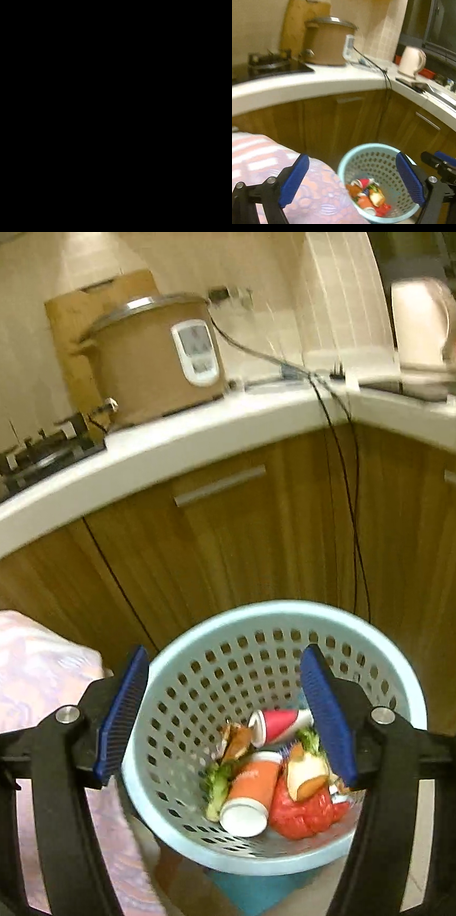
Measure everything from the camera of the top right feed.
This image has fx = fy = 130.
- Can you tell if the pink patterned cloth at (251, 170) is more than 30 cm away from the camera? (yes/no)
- no
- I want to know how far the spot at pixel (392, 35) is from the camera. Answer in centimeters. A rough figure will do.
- ~96 cm
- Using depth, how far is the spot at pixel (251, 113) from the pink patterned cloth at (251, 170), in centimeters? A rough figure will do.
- ~17 cm
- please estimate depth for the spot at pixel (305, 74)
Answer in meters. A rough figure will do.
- ~0.40 m
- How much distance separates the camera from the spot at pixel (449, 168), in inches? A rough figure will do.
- ~4 in
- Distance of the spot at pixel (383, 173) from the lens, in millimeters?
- ~444 mm
